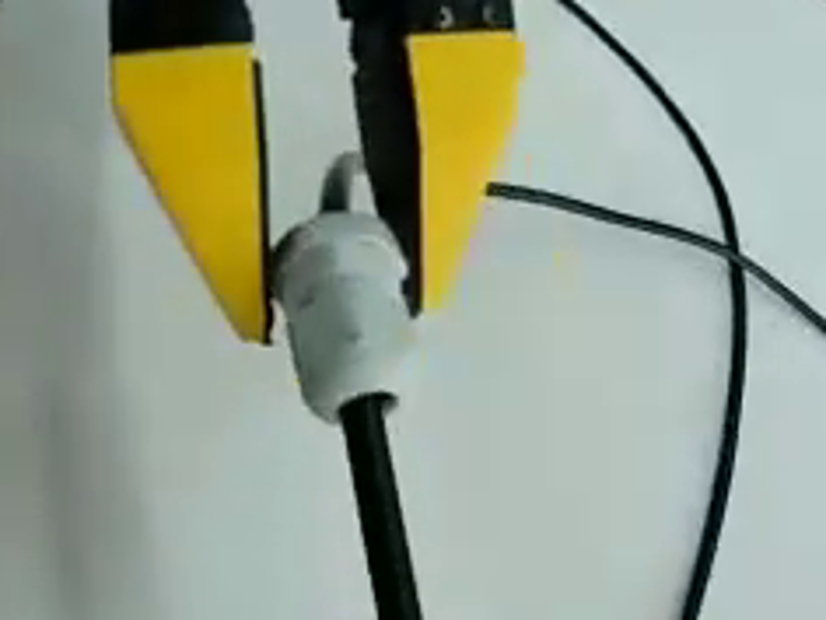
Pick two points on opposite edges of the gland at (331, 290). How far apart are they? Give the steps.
True size ~ 2.0 cm
Endpoints: (279, 306), (407, 269)
Apparent size = sqrt((407 - 279)**2 + (306 - 269)**2) = 133 px
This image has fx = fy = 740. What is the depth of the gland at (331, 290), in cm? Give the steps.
Depth = focal length * true size / apparent size = 740 * 2.0 / 133 = 11.1 cm
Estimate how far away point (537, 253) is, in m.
0.319
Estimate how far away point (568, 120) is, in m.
0.381
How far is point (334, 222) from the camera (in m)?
0.112
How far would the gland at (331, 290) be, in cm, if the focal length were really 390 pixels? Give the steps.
Depth = focal length * true size / apparent size = 390 * 2.0 / 133 = 5.9 cm
